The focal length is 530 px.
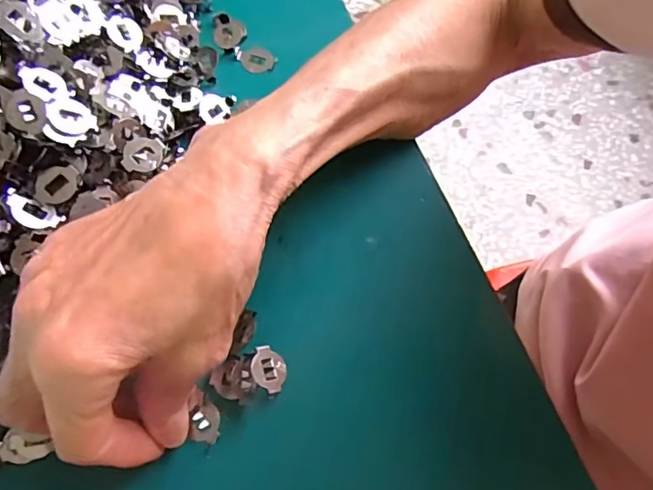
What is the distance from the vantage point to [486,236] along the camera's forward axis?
1.039 meters

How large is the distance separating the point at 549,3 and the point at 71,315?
0.244 meters

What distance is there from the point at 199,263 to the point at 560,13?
205mm

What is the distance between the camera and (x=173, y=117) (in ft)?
0.899

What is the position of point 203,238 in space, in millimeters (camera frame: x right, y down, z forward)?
(-40, -2, 171)

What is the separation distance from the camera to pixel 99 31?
26.8 centimetres

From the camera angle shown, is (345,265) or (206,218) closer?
(206,218)

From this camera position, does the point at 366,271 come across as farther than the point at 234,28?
No

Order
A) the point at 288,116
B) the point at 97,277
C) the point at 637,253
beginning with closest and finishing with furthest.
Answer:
the point at 97,277 → the point at 288,116 → the point at 637,253

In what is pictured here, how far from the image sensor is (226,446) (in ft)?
0.754

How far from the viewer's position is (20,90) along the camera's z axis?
0.232 m

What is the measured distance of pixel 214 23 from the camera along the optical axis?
0.999 ft

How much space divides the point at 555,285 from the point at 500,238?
703 millimetres

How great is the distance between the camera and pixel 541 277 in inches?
15.60

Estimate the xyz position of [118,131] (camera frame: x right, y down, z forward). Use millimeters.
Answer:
(-97, -53, 247)

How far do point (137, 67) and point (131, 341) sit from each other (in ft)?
0.545

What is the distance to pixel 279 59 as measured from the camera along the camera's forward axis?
294 millimetres

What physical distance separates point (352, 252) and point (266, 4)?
16.0cm

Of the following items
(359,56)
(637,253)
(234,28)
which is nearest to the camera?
(359,56)

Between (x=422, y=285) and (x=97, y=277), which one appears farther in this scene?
(x=422, y=285)

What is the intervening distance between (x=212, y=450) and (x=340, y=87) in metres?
0.164

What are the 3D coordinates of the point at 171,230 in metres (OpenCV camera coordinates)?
(-0.050, -0.005, 0.171)

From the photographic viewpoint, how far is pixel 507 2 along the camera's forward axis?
0.873 ft
